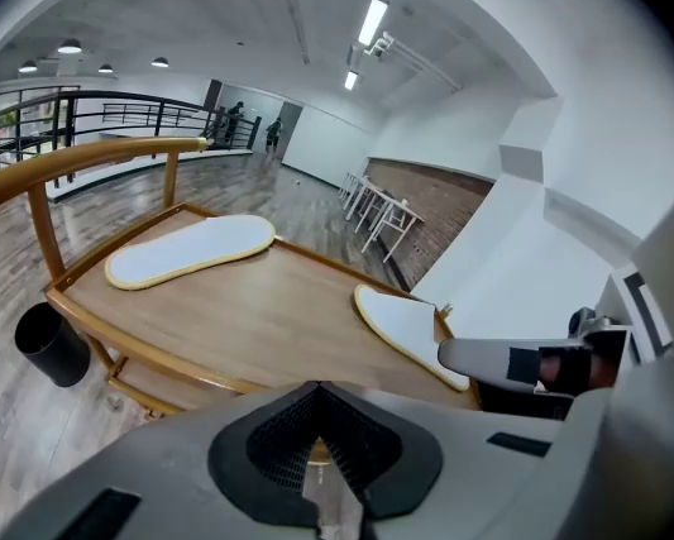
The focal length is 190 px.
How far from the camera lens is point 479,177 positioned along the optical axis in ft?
5.134

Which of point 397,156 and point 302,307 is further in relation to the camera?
point 397,156

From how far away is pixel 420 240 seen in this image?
2.233 m

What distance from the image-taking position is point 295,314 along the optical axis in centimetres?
24.1

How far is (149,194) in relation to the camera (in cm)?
139.6

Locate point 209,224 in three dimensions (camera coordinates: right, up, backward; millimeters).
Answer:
(-206, 79, -273)

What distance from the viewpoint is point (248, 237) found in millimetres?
297

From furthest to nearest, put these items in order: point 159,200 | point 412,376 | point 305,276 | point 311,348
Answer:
point 159,200
point 305,276
point 412,376
point 311,348

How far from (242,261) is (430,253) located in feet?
6.814

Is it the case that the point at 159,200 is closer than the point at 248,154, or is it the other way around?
the point at 159,200

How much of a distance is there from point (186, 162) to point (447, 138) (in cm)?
405.0

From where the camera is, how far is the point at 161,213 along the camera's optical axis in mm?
247

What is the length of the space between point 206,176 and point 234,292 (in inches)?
124.57

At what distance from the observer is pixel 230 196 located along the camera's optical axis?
7.007 feet

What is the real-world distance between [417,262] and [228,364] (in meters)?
2.241

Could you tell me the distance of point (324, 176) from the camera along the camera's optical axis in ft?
18.544

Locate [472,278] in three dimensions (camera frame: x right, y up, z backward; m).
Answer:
(0.949, -0.044, -1.225)

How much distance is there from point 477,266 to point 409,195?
1.964 m

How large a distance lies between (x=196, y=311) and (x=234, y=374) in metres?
0.084

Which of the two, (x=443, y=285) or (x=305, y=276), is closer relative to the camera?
(x=305, y=276)

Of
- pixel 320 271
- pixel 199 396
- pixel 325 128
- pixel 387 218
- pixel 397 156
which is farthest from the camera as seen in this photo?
pixel 325 128

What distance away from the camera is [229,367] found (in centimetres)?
14.3

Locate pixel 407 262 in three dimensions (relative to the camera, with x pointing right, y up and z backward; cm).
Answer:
(86.0, 10.0, -230.4)
